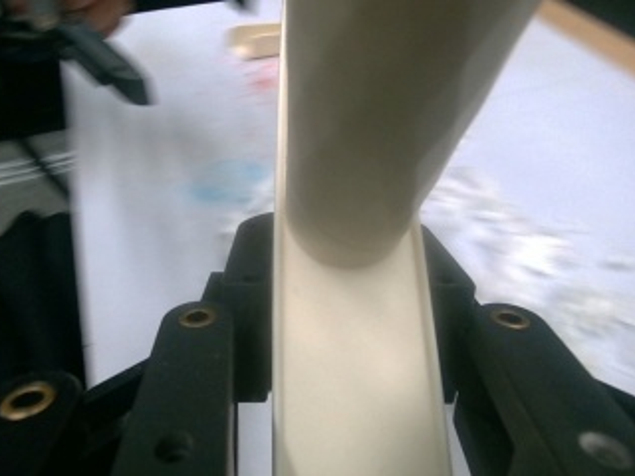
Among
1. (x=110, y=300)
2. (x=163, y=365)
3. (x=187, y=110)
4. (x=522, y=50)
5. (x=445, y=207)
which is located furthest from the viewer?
(x=522, y=50)

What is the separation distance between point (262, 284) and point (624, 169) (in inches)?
13.78

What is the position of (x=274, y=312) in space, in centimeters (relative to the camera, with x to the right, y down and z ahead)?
(-0.8, 1.3, 7.8)

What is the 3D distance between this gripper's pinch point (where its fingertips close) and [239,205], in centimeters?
18.8

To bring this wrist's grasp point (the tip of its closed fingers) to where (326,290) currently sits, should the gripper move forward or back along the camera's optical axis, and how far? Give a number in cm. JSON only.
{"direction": "back", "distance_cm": 3.1}

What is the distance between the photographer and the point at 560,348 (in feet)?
0.219

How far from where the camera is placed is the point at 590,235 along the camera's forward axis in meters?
0.287

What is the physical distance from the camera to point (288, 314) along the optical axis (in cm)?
7.8

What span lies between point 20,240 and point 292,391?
340 mm

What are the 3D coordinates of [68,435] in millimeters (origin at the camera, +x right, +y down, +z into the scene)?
(-32, 25, 54)

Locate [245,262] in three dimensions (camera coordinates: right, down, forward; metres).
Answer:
(-0.015, 0.005, 0.088)

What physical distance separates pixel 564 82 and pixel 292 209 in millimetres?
419

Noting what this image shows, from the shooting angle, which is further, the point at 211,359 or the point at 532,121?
the point at 532,121

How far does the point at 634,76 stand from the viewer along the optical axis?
425 mm

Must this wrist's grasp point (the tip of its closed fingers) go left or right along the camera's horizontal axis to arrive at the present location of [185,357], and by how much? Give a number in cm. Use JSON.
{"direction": "left", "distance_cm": 2.2}

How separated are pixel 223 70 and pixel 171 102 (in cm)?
6.6

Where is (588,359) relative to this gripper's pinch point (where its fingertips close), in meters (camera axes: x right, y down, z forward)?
(0.138, 0.057, 0.118)

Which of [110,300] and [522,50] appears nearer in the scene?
[110,300]

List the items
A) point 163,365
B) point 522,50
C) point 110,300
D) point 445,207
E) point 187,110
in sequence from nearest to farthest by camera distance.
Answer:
point 163,365, point 110,300, point 445,207, point 187,110, point 522,50

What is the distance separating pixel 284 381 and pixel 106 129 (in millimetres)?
332

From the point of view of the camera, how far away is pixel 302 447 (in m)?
0.065

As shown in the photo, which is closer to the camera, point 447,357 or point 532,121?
point 447,357

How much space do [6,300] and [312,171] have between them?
301 mm

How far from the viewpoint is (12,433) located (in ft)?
0.167

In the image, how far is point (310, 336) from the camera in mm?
76

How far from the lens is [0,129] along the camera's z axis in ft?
4.304

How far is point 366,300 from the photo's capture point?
0.264ft
